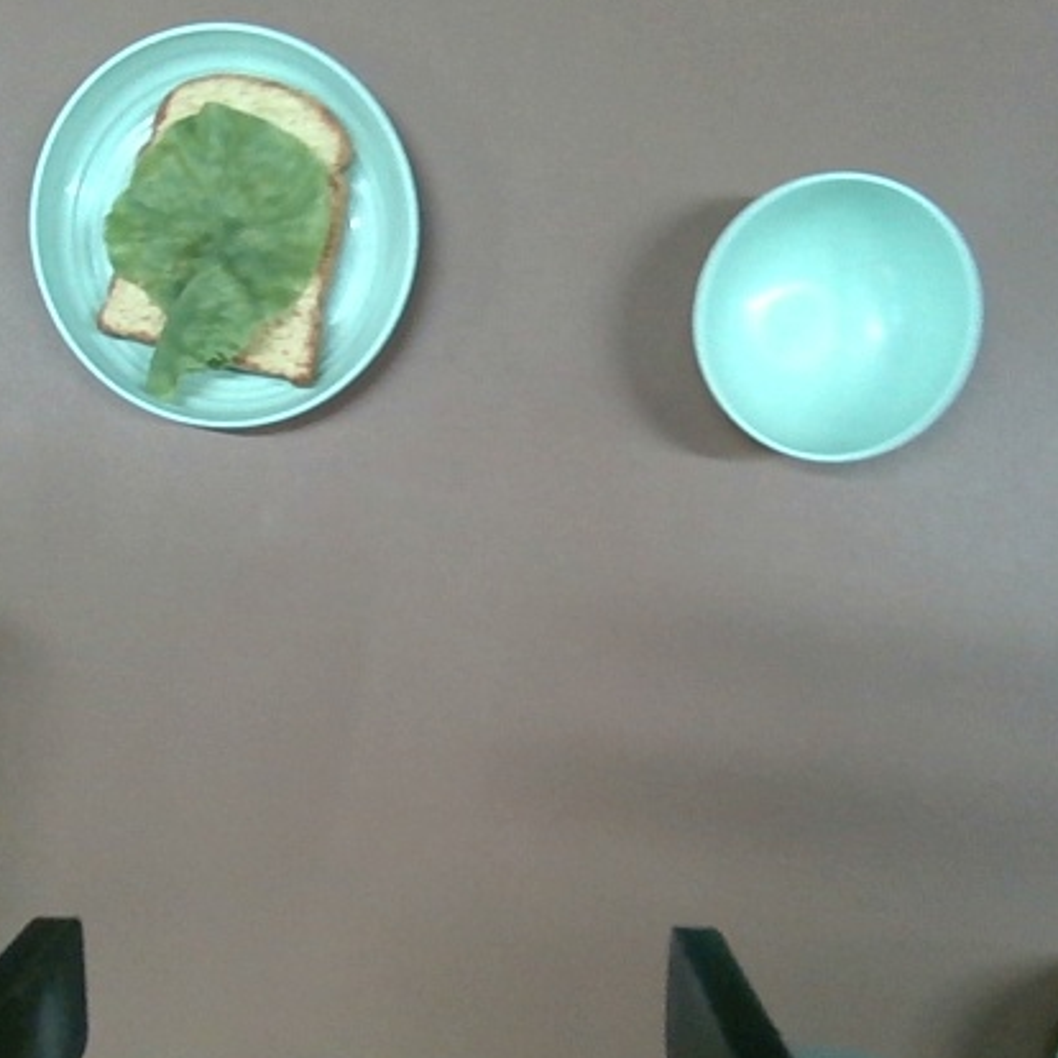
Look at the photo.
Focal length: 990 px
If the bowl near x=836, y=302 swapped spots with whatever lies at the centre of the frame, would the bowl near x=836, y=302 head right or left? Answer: Left.
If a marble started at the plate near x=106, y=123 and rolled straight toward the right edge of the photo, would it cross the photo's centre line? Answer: Yes.
